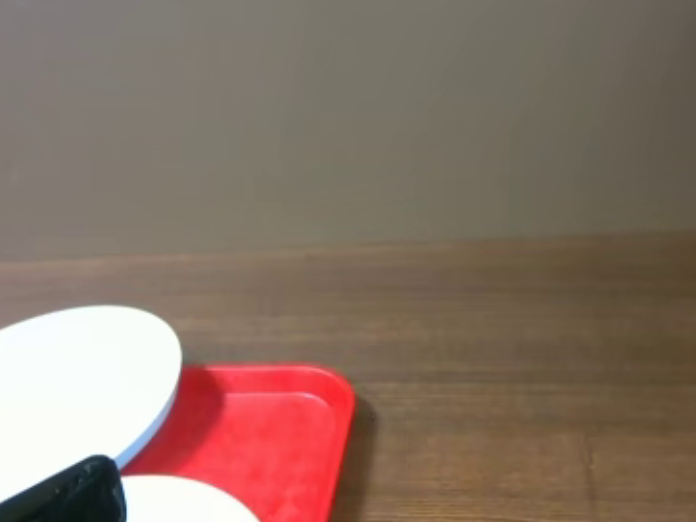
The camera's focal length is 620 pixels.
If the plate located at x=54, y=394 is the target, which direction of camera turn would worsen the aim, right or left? right
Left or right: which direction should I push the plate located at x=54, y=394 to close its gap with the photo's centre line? right
